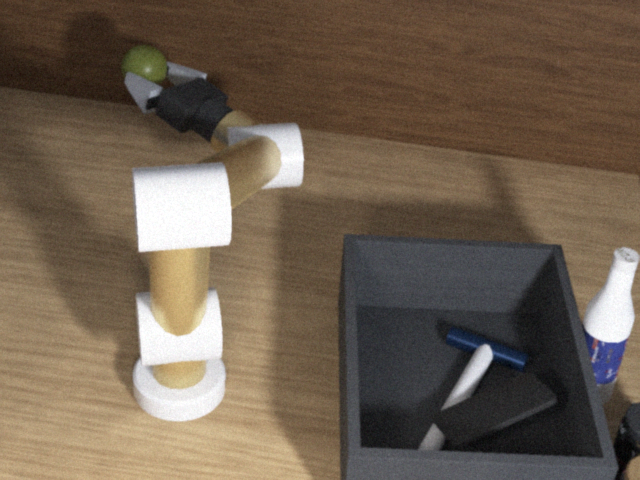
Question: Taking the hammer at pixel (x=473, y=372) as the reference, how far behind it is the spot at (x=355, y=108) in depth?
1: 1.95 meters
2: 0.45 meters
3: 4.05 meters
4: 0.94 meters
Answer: 2

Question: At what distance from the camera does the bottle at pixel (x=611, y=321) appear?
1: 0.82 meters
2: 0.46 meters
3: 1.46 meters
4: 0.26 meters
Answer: 3

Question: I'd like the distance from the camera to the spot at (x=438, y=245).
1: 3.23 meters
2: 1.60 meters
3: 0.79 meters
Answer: 2

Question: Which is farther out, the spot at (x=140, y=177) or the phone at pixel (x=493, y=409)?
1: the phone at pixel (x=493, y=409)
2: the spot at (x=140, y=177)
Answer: 1

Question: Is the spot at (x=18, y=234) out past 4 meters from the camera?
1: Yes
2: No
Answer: 2

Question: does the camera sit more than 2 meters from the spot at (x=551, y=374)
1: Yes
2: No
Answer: 2

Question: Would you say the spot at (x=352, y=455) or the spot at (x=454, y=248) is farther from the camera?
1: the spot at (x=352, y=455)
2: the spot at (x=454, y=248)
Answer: 2

